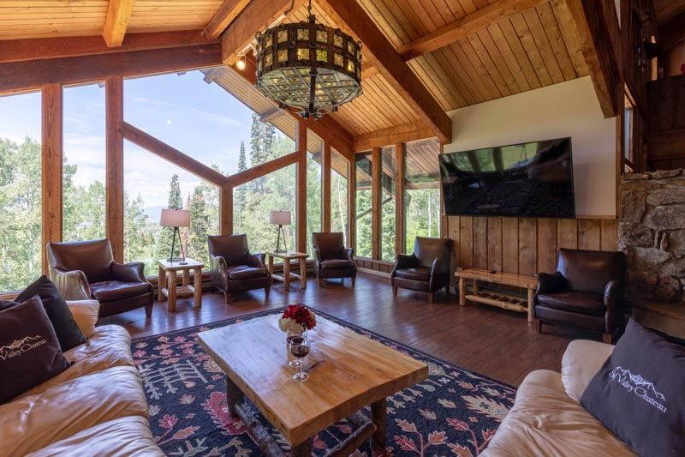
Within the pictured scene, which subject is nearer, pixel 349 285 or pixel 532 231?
pixel 532 231

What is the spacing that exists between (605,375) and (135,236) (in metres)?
5.52

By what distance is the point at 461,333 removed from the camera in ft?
11.8

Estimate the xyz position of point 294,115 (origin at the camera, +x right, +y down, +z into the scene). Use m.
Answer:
(-0.90, -2.11, 6.43)

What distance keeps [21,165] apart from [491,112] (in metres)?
6.27

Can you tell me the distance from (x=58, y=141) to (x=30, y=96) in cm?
60

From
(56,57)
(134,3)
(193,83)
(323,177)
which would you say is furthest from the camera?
(323,177)

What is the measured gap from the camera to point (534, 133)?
4.61 m

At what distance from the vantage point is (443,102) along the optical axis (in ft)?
18.0

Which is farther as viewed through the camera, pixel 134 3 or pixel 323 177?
pixel 323 177

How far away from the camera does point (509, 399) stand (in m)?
2.32

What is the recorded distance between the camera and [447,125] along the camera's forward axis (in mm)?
5418

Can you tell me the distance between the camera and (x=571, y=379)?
66.9 inches

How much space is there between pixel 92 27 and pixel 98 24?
0.09 m

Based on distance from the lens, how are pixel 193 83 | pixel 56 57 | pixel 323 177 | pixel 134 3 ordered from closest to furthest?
pixel 134 3, pixel 56 57, pixel 193 83, pixel 323 177

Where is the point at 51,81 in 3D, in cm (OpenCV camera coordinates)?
(-364, -184, 431)

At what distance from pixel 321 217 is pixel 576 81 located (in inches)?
180

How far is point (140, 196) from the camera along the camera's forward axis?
5082mm

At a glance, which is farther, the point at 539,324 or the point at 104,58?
the point at 104,58

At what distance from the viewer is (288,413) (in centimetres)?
145

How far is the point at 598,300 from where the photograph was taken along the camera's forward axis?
131 inches

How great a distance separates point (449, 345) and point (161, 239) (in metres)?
4.38

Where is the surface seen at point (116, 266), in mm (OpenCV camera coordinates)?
(-2787, 464, 4234)
